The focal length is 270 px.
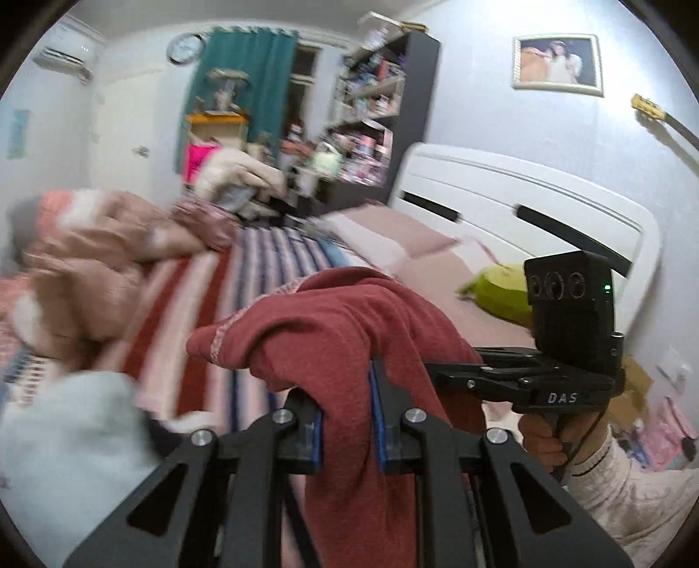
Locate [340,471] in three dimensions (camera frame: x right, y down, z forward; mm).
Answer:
(-3, 67, 87)

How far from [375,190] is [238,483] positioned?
173.6 cm

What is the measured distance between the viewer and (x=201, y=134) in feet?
6.77

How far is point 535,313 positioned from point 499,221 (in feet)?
3.14

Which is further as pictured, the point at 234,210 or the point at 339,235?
the point at 234,210

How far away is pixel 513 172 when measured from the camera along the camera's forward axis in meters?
0.87

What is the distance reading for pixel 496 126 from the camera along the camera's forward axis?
101.2cm

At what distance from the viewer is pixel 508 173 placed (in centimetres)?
89.6

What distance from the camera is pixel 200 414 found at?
1.164ft

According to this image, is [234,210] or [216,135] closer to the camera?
[234,210]

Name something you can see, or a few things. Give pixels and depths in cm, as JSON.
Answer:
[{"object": "green plush toy", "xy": [498, 293], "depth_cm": 67.5}, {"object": "dark red knit garment", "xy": [341, 332], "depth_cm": 10.8}, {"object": "white headboard", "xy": [546, 206], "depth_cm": 75.5}]

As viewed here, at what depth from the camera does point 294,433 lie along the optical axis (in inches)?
3.12

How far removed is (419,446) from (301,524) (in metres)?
0.34

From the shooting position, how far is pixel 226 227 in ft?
3.32

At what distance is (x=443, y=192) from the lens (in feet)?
4.14

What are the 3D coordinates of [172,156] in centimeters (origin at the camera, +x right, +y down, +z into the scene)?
(-190.8, -151.6, 215.1)

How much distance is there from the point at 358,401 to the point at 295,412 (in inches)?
0.92

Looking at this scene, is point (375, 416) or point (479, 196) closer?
point (375, 416)
